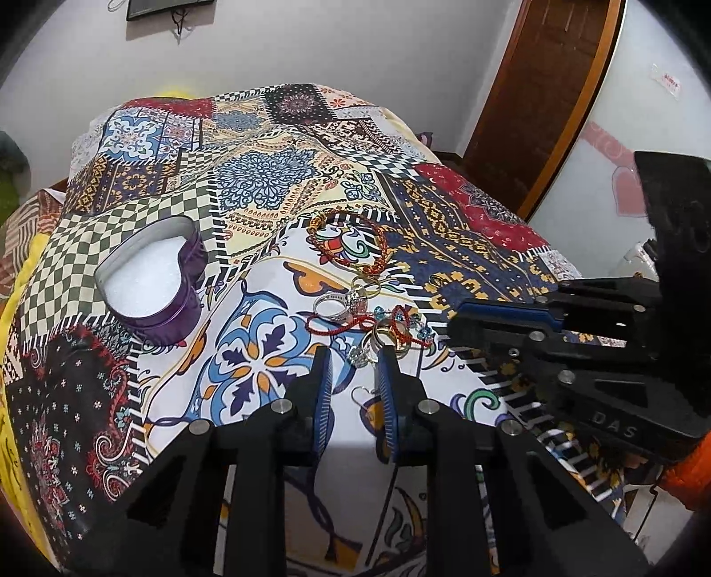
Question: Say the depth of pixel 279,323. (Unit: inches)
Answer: 5.4 inches

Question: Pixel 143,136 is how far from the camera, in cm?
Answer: 32.0 centimeters

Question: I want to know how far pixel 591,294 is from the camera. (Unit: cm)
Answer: 11.4 centimeters

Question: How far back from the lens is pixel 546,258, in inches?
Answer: 9.9 inches

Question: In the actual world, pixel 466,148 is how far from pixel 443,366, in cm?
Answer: 222.9 centimeters

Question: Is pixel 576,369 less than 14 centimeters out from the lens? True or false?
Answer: true

